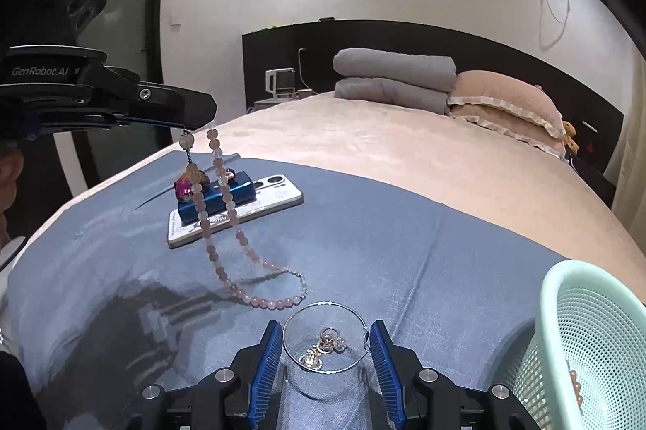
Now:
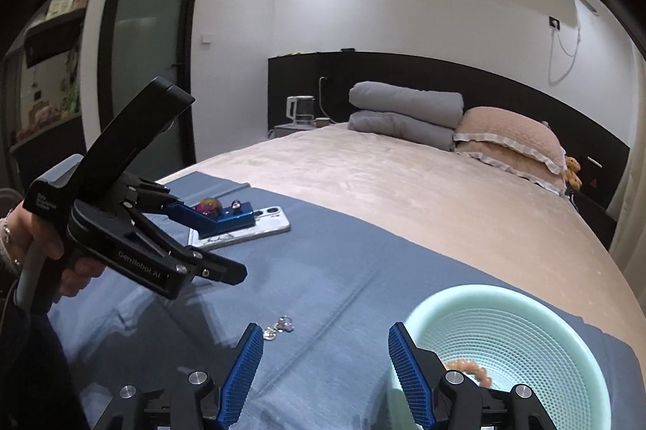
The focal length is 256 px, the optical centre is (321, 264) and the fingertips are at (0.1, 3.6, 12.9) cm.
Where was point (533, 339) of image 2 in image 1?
[613, 321]
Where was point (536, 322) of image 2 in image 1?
[618, 303]
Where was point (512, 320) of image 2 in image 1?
[600, 302]
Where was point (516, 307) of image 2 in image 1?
[604, 287]
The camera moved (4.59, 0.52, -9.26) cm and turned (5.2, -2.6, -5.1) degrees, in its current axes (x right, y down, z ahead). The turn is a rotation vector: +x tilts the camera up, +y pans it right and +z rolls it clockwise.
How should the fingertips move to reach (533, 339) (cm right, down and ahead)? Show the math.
In image 1: (613, 321)
Lens distortion: too large to triangulate
Depth ~ 17.5 cm
Right of the camera ~ 20.4 cm
Down from the camera ~ 7.3 cm
From the fingertips = (right, down, depth) - fingertips = (20.4, 7.3, 17.5) - (0.1, 3.6, 12.9) = (20.3, 3.7, 4.6) cm
Would closing now pinch that exact spot? no
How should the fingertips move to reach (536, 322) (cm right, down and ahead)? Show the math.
In image 1: (618, 303)
Lens distortion: too large to triangulate
Depth ~ 17.4 cm
Right of the camera ~ 20.5 cm
Down from the camera ~ 5.6 cm
From the fingertips = (right, down, depth) - fingertips = (20.5, 5.6, 17.4) - (0.1, 3.6, 12.9) = (20.4, 2.0, 4.5) cm
Would closing now pinch that exact spot? no
